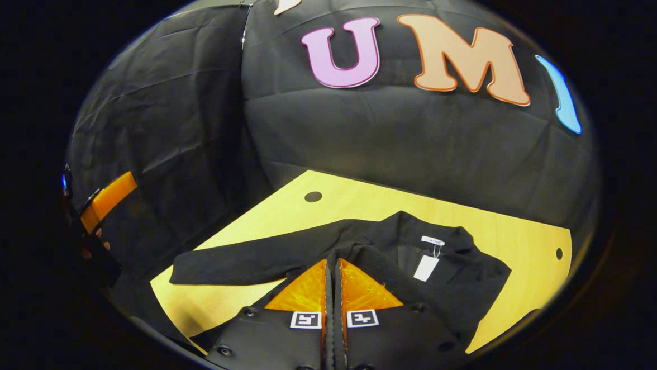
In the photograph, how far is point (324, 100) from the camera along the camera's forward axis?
59.1cm

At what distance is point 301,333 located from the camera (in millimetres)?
48

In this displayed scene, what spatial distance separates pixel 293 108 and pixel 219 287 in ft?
2.391

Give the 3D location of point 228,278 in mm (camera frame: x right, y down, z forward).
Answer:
(-208, 214, 290)

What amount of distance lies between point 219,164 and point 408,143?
0.877 m

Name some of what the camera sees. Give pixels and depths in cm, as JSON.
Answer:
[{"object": "black cloth wall", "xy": [398, 131], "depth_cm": 51.1}, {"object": "white tag", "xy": [426, 267], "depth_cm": 27.7}, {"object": "black garment", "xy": [454, 270], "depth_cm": 24.8}, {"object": "wooden table", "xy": [365, 203], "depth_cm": 50.1}]

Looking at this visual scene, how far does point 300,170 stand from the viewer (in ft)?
2.773

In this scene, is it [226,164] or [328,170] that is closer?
[328,170]

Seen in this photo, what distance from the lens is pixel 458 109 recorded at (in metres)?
0.367

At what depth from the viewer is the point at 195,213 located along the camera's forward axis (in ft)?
2.663

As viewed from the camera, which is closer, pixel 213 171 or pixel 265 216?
pixel 265 216

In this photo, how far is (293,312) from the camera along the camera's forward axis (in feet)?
0.211

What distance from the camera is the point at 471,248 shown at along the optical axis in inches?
10.65

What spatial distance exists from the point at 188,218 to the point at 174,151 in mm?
424

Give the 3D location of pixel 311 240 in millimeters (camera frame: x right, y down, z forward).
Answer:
(-37, 134, 380)

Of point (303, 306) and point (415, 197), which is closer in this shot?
point (303, 306)

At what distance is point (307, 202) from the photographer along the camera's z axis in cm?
53.9

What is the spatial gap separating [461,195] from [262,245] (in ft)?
1.929
